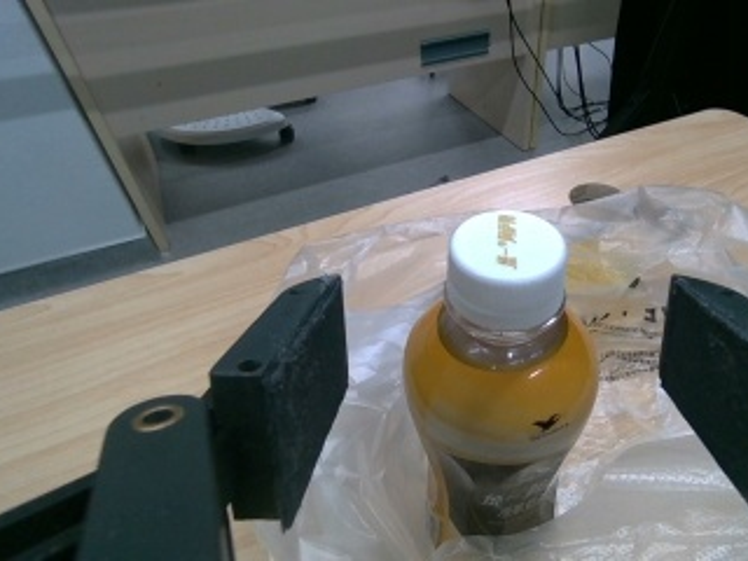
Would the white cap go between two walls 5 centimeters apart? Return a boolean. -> True
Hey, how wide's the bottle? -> 5.5 centimeters or so.
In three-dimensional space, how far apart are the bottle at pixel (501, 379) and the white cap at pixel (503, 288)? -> My estimate is 2.8 centimeters.
